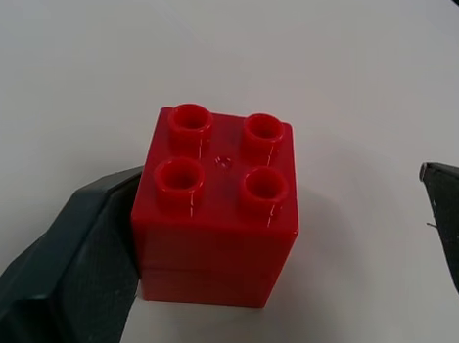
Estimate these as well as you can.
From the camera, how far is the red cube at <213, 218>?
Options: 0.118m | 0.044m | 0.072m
0.072m

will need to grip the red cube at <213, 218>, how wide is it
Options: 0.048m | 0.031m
0.031m

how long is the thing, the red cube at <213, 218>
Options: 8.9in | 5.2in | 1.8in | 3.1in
1.8in

